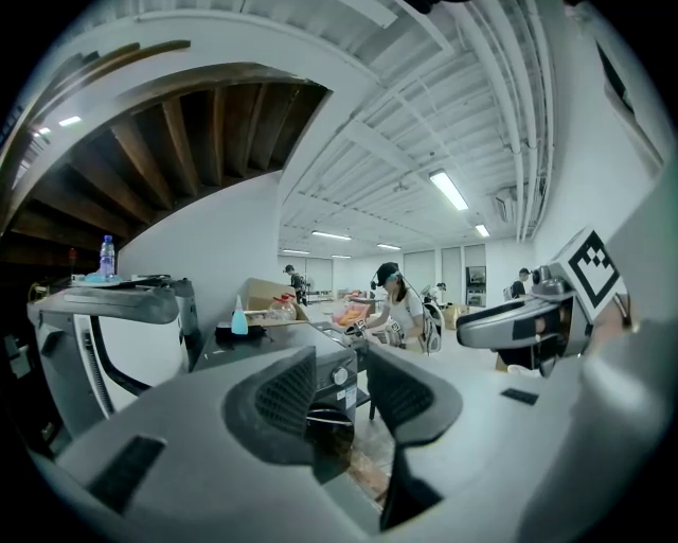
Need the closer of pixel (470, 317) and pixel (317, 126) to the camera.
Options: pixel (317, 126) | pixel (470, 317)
pixel (470, 317)
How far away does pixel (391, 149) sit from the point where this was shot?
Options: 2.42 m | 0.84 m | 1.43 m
1.43 m
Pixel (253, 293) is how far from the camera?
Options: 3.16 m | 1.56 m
1.56 m
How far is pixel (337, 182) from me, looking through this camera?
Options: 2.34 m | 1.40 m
2.34 m
